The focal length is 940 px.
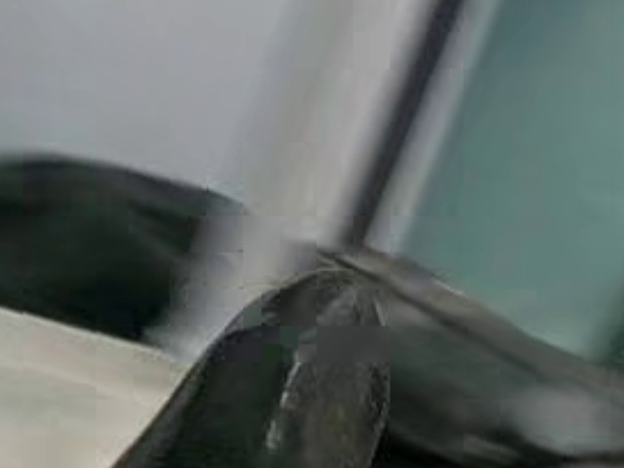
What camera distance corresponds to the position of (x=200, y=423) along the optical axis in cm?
7.1

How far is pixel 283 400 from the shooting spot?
0.07 m

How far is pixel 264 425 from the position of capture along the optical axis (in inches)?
2.76

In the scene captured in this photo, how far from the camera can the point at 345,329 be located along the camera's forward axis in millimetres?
83

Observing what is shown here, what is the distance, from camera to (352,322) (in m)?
0.09

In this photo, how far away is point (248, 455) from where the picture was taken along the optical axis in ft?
0.22

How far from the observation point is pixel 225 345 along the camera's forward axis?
7.9 cm

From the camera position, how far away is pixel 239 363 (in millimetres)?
75
